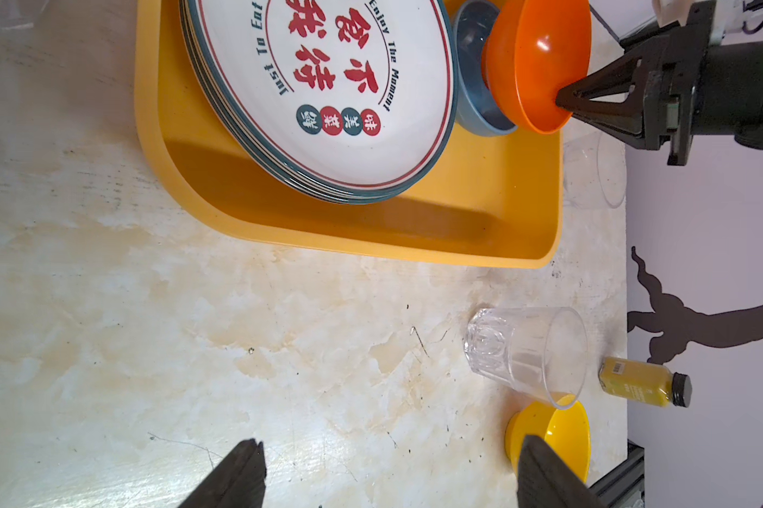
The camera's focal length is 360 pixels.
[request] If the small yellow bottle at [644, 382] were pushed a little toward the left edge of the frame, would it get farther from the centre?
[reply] no
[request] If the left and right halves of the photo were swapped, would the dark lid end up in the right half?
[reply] no
